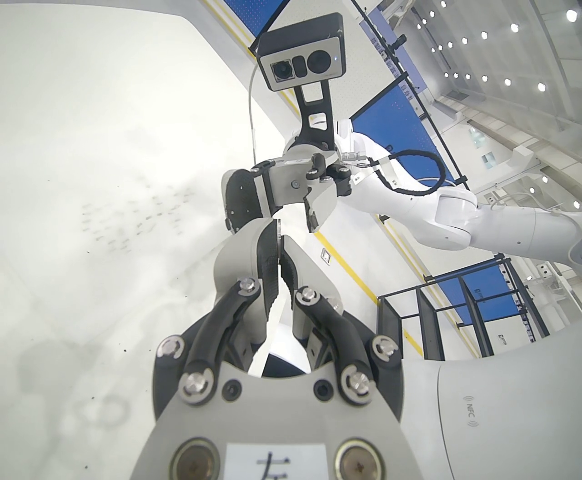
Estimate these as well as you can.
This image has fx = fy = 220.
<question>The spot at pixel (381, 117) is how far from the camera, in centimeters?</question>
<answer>261 cm</answer>
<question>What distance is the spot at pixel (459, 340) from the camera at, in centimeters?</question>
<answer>418 cm</answer>
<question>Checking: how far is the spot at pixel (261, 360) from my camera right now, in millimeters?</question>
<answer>310 mm</answer>
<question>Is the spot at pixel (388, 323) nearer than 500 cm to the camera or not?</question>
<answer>Yep</answer>
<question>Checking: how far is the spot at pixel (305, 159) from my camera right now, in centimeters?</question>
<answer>20 cm</answer>
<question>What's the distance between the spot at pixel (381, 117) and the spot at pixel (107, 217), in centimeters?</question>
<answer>313 cm</answer>
